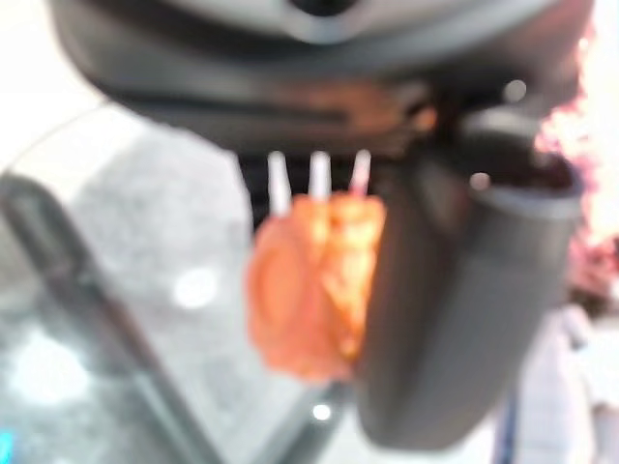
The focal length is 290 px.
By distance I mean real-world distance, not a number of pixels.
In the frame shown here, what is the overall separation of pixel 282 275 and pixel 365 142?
67mm

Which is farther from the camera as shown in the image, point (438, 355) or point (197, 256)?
point (197, 256)

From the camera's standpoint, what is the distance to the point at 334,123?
0.200 feet

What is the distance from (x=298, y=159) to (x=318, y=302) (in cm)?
5.6

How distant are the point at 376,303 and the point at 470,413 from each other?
0.103 ft

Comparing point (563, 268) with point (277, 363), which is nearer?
point (563, 268)

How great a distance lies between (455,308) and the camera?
51 millimetres

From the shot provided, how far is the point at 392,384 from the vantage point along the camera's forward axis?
0.065 meters

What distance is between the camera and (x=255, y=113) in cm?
5.6

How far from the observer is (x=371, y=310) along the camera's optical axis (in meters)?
0.069

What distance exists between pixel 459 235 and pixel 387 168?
7.3 cm

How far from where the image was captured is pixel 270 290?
128 mm

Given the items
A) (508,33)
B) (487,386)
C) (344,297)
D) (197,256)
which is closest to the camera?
(508,33)

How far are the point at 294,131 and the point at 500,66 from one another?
0.040 metres

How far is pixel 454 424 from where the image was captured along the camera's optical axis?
67 mm

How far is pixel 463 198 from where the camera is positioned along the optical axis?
0.045m

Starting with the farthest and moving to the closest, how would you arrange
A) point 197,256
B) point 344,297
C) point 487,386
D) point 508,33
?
1. point 197,256
2. point 344,297
3. point 487,386
4. point 508,33

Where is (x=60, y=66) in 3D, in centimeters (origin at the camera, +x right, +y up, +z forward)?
(-41.9, 28.2, 46.1)

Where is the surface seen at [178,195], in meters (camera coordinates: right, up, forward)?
(-0.263, 0.086, 0.533)

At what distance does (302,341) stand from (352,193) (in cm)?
6.6

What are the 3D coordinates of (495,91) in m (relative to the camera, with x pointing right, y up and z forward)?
(0.029, 0.025, 0.049)

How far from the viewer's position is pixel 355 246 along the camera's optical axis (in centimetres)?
10.9

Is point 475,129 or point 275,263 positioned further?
point 275,263
